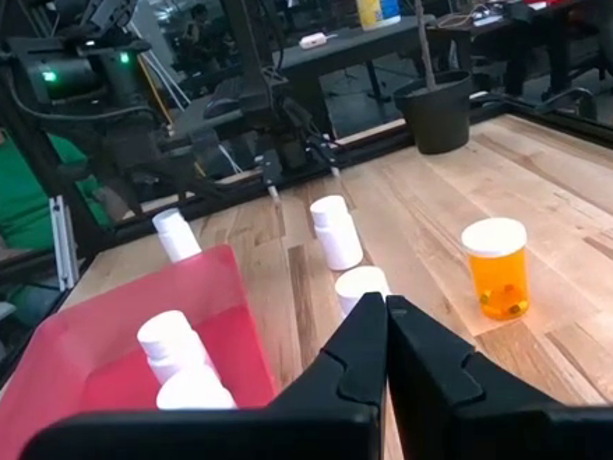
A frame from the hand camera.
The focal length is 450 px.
From where the picture was taken, pixel <333, 49> is about 1194mm away.
In camera coordinates, pixel <263, 161> has a depth of 807mm.
Relative to the camera, pixel <497, 381> sits at a depth of 62mm.
The distance between the lens and pixel <42, 424> is 371mm.
From the viewpoint of this photo, pixel <101, 17> is 486mm away.
The camera sees pixel <52, 87> at a depth of 470mm.
The distance between the lens and pixel <360, 389> is 62mm.
Straight-line distance, pixel <42, 424> to pixel <333, 49>: 1074mm.
